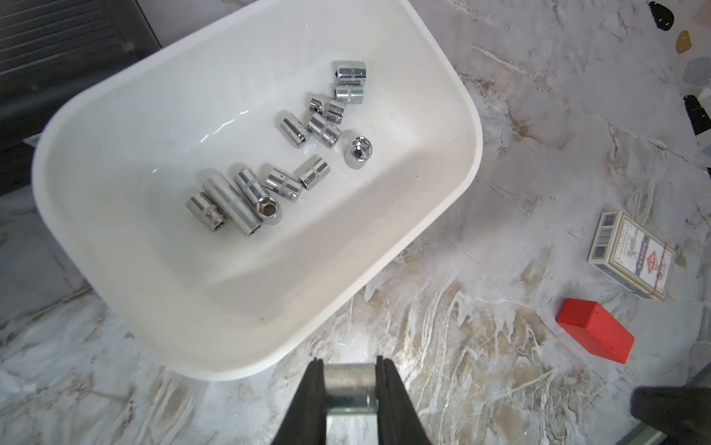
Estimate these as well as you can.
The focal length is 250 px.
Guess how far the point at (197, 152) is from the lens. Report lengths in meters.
approx. 0.191 m
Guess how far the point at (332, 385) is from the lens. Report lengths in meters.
approx. 0.083 m
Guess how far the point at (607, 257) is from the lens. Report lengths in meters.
approx. 0.256 m
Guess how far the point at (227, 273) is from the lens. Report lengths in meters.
approx. 0.190 m
